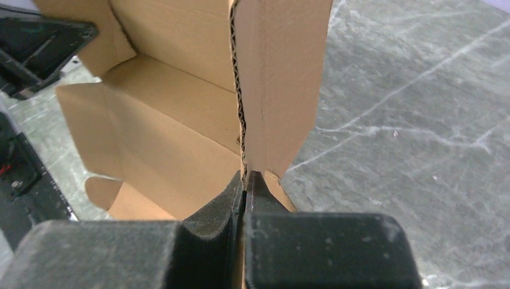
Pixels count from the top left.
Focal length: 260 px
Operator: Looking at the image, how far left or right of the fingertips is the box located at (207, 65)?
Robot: Left 5.0 centimetres.
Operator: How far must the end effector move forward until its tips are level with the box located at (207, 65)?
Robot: 15.8 centimetres.
